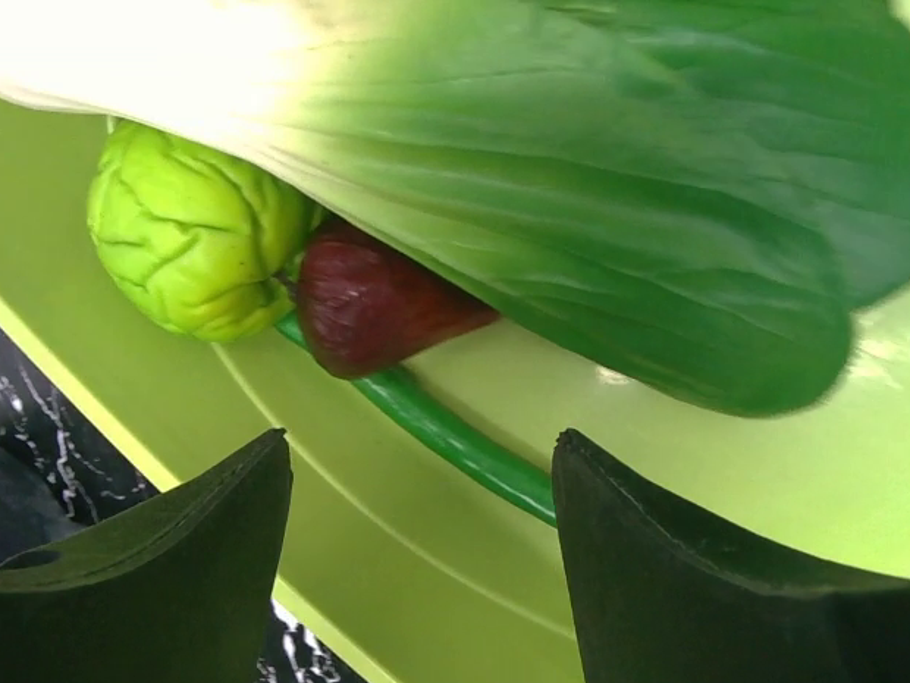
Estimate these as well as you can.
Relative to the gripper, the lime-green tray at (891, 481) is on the right.
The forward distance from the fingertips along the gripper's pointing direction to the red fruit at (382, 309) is 4 cm.
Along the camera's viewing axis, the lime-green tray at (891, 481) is 18 cm out.
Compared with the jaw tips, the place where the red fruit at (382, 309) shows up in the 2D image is higher.
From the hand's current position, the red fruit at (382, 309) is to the left.
